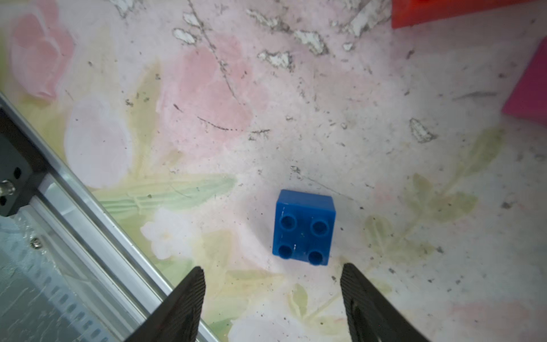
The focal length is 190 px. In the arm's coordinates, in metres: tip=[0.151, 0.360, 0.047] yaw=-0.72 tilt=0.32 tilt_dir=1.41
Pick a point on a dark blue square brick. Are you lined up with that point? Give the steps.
Dark blue square brick: pixel (304, 227)
Where the gripper would land: (275, 260)
Error right in the picture ≈ 0.014 m
Error up in the picture ≈ 0.019 m
Picture right, in the arm's axes = (cos(yaw), sin(yaw)) = (cos(-0.72), sin(-0.72)) = (0.752, -0.659)
Picture up, in the arm's axes = (-sin(yaw), cos(yaw)) = (0.659, 0.752)
Move = error right · picture right + error up · picture up = 0.014 · (0.752, -0.659) + 0.019 · (0.659, 0.752) = (0.023, 0.005) m
New position = tip + move = (0.151, 0.360) + (0.023, 0.005) = (0.174, 0.365) m
Length of the move = √(0.023² + 0.005²) = 0.024 m
Lined up (within 0.02 m)? 0.024 ≥ 0.02, so no
